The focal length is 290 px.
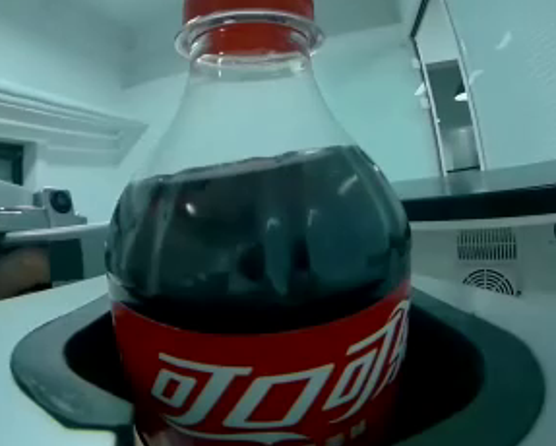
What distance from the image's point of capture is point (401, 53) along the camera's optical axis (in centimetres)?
212.4

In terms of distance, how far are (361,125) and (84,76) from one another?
2.690 m

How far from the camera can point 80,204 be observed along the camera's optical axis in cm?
250.5

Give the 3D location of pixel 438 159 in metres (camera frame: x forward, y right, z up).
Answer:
(2.230, 1.334, 0.451)

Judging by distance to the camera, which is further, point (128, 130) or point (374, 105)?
point (128, 130)

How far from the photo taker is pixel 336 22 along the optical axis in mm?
2191

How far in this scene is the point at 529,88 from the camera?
748 mm

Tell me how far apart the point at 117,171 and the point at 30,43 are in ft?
5.074

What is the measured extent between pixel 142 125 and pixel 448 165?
2898mm

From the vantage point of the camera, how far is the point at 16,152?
209.3cm

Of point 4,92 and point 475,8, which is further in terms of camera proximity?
point 4,92

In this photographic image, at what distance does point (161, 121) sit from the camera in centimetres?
269.4

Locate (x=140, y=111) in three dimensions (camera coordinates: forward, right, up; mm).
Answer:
(2751, -1475, 1105)

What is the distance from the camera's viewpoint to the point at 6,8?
4.543 feet

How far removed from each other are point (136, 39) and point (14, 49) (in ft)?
4.689

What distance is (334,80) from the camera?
7.493ft

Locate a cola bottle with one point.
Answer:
(264,346)

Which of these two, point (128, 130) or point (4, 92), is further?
point (128, 130)
